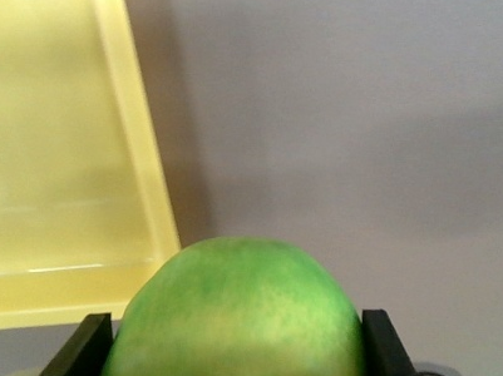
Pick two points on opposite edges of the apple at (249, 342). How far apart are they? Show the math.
True size ≈ 6.7 cm
Opposite edges: (114, 342), (361, 342)
Size in pixels = 361 - 114 = 247 px
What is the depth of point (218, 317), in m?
0.120
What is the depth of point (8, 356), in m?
0.374
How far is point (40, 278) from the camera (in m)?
0.332
